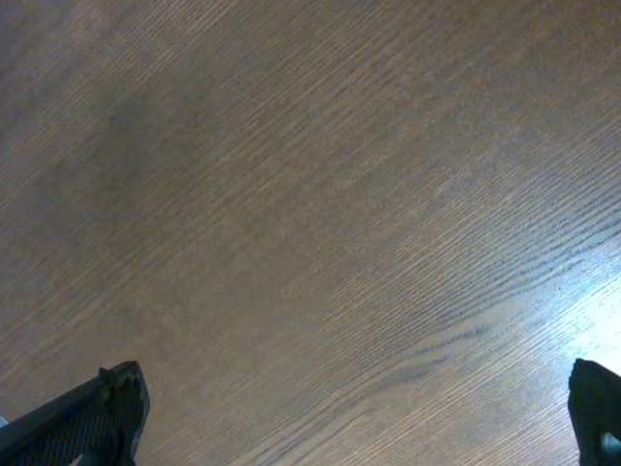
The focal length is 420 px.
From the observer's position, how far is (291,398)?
0.982 feet

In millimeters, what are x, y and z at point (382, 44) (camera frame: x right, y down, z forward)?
(47, -122, 267)

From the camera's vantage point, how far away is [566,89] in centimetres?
25.1

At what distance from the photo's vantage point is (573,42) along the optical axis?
0.248 metres

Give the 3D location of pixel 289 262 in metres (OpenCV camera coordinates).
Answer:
(-0.014, 0.020, 0.291)

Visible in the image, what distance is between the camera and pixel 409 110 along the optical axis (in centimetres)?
26.8

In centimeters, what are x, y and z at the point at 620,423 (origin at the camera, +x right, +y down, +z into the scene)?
(5.7, 3.5, 7.2)

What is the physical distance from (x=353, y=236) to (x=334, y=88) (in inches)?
3.86

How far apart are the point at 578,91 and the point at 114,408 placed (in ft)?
0.963

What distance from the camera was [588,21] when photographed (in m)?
0.245

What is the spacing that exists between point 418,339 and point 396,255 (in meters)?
0.060

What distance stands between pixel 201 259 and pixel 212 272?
0.040ft

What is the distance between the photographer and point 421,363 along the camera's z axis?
282mm

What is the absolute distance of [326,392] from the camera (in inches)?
11.62

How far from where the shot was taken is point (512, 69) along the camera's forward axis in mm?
255

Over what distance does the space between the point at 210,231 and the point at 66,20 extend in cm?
17.4

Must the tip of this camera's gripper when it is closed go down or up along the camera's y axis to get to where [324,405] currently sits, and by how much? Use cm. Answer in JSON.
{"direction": "down", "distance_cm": 8.7}

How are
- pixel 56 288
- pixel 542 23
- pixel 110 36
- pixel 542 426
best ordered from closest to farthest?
pixel 542 23
pixel 542 426
pixel 110 36
pixel 56 288

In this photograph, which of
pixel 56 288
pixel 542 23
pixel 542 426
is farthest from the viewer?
pixel 56 288

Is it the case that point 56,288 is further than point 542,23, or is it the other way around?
point 56,288

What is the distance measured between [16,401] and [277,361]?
203mm

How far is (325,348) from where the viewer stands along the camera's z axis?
0.959ft

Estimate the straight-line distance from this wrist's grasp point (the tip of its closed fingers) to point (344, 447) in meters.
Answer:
0.235

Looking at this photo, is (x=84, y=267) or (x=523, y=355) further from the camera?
(x=84, y=267)

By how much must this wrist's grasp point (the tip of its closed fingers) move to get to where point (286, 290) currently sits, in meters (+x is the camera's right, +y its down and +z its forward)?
(-0.024, 0.005, 0.198)

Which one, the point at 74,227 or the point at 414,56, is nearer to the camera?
the point at 414,56

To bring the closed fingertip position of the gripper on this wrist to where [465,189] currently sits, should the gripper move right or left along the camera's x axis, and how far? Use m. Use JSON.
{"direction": "right", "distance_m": 0.093}
